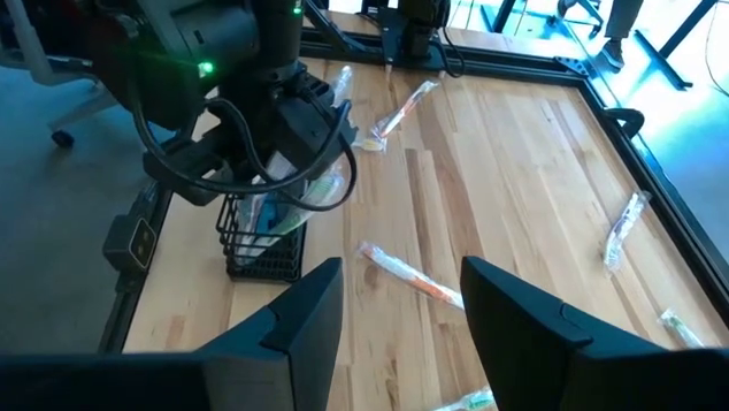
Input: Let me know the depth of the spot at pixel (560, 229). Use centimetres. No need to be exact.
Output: Maybe 53 cm.
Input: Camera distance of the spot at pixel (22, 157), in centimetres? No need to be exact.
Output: 147 cm or so.
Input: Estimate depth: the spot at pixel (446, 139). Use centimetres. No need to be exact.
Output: It's about 61 cm away.
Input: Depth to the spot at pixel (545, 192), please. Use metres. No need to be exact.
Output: Its depth is about 0.57 m.
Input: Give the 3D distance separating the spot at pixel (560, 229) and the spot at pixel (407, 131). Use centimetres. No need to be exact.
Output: I get 28 cm.
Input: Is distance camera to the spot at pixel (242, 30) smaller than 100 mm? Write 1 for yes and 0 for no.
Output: 0
